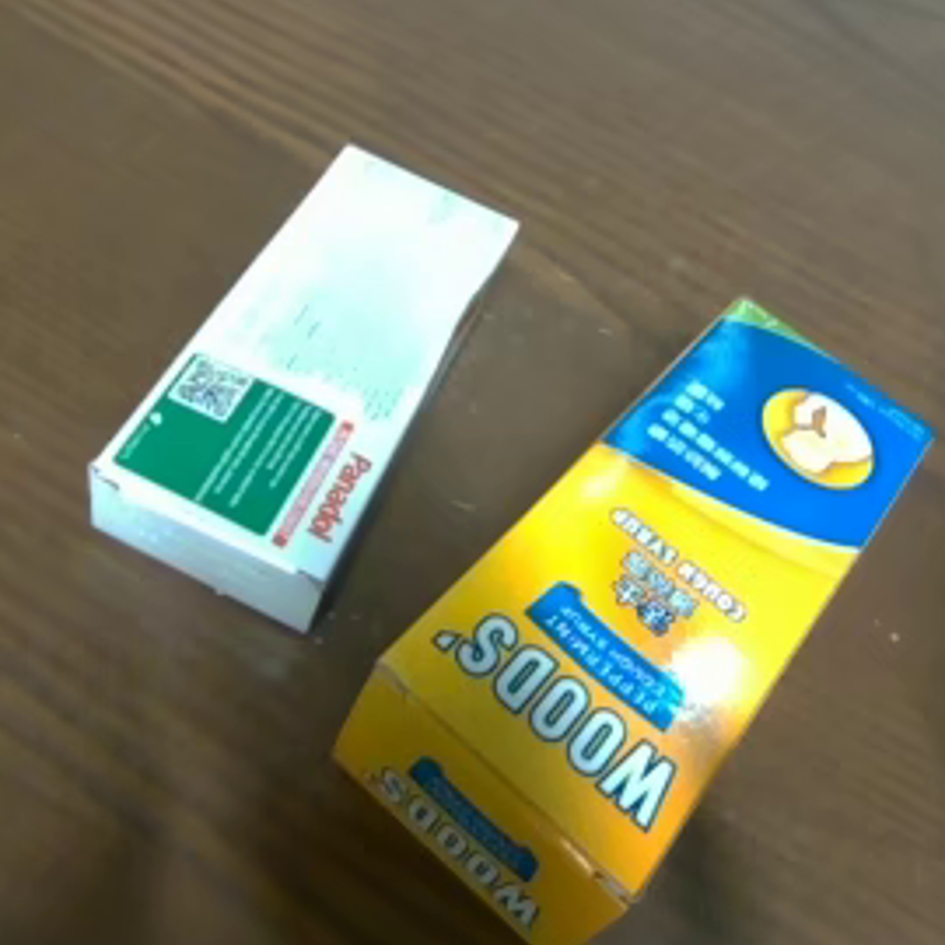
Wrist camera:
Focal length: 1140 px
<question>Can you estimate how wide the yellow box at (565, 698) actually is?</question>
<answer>5.4 cm</answer>
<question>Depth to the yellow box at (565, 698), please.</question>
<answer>19.8 cm</answer>
